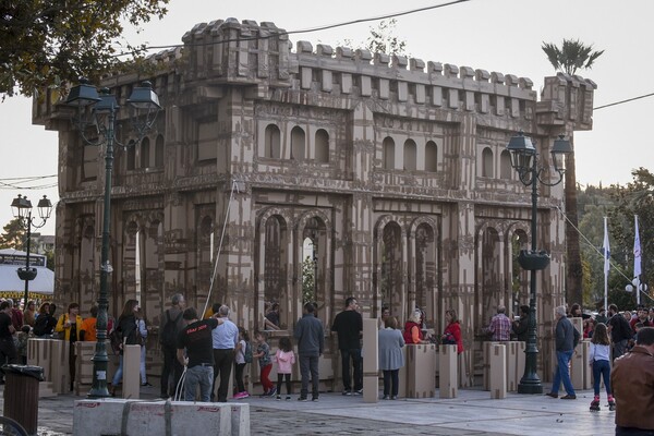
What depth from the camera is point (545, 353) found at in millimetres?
30219

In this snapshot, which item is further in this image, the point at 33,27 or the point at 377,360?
the point at 377,360

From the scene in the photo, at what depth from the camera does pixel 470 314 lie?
28.7m

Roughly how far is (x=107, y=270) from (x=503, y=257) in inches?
428

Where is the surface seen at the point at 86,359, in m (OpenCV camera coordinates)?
(-4.71, 2.77, 25.12)

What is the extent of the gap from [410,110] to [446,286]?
4018 mm

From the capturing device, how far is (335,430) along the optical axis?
1892cm

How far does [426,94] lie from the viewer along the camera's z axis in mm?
28391

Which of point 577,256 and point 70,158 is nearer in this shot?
point 70,158

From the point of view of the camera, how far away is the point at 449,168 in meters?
28.9

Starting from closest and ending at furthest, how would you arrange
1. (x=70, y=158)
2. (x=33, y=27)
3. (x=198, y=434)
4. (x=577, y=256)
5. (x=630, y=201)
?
(x=198, y=434) → (x=33, y=27) → (x=70, y=158) → (x=577, y=256) → (x=630, y=201)

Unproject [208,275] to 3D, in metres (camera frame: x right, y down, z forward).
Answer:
(-2.36, 1.14, 25.59)

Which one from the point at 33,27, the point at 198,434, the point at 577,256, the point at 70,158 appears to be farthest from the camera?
the point at 577,256

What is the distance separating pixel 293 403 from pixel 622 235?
4153 cm

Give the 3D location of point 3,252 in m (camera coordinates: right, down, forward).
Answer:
(-13.45, 1.43, 53.34)

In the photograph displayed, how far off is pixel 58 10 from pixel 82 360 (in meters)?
8.75

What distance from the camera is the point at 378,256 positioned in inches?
1107

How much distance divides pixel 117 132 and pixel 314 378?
312 inches

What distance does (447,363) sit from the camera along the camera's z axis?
25656 millimetres

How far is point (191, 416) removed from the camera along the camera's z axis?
15055 mm

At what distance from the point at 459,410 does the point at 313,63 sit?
7911mm

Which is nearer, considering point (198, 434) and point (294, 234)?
point (198, 434)

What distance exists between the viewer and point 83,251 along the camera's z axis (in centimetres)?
3020
